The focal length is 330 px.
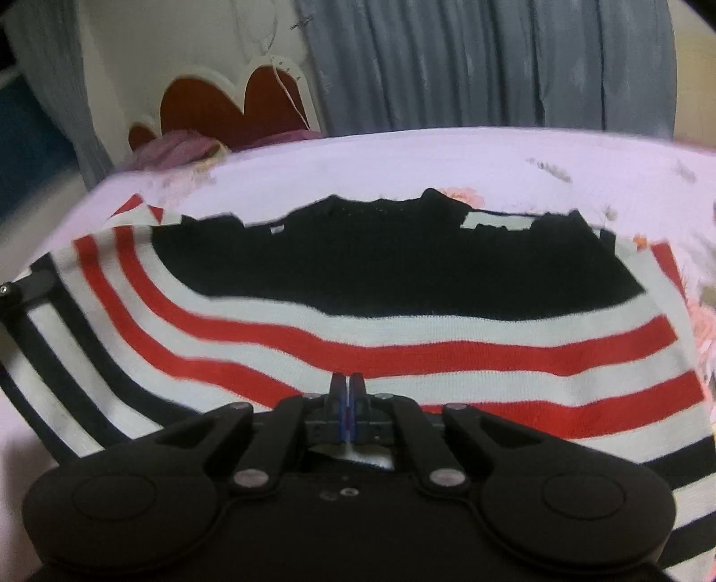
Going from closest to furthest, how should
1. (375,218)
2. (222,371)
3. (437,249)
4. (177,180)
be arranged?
1. (222,371)
2. (437,249)
3. (375,218)
4. (177,180)

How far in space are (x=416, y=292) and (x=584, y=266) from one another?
11.4 cm

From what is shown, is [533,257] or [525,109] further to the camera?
[525,109]

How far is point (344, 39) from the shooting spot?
106.8 centimetres

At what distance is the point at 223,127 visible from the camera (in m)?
1.50

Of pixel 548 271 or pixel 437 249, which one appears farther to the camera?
pixel 437 249

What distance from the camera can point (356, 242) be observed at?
0.820 feet

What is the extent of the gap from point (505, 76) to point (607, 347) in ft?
4.40

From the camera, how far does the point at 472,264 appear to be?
0.671 ft

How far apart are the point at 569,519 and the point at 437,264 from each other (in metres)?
0.18

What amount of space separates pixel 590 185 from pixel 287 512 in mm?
355

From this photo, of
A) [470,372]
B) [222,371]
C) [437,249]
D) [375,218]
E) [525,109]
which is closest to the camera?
[470,372]

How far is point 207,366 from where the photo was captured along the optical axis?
7.22 inches

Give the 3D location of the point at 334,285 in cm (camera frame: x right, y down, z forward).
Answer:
(-1.4, -1.5, 21.7)

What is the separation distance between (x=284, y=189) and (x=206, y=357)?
0.776 feet

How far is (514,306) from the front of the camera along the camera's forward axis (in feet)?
0.56

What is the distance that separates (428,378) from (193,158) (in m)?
1.47

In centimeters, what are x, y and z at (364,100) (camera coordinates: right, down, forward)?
(3.6, -90.9, 125.6)

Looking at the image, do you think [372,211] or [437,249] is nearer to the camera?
[437,249]

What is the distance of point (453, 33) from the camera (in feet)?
3.08

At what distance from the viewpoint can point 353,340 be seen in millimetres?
179

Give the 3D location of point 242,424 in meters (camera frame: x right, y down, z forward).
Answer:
(-0.031, 0.031, 0.083)

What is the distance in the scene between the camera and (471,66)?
101.9cm
